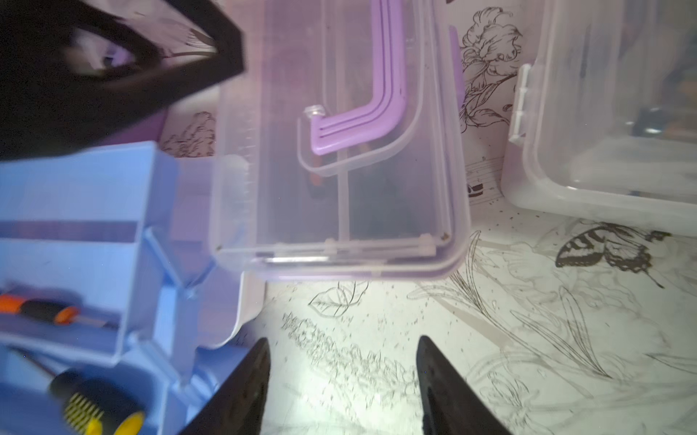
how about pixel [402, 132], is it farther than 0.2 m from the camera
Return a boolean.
False
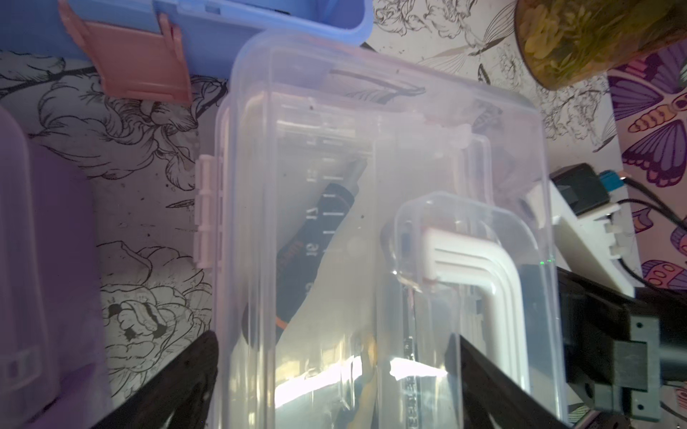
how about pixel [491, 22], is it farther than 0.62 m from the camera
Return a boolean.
False
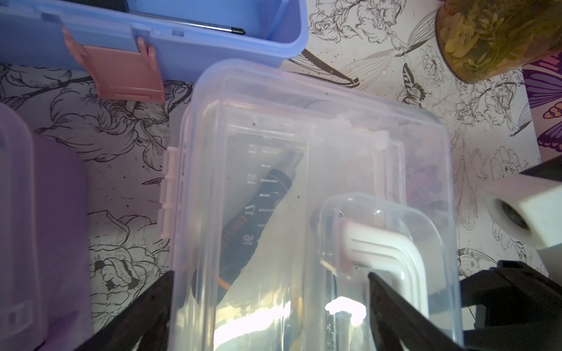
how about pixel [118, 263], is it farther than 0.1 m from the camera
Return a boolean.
True
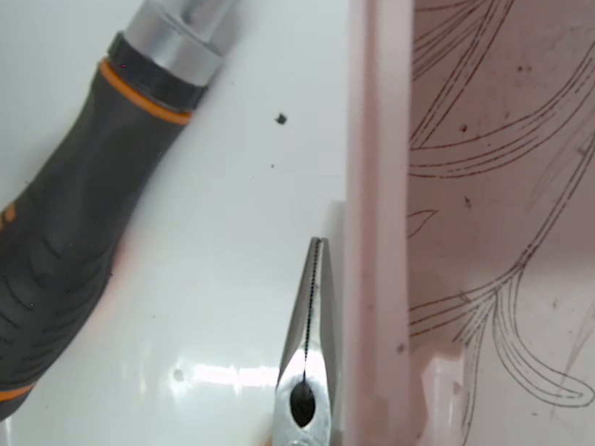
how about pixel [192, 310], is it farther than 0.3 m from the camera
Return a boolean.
False
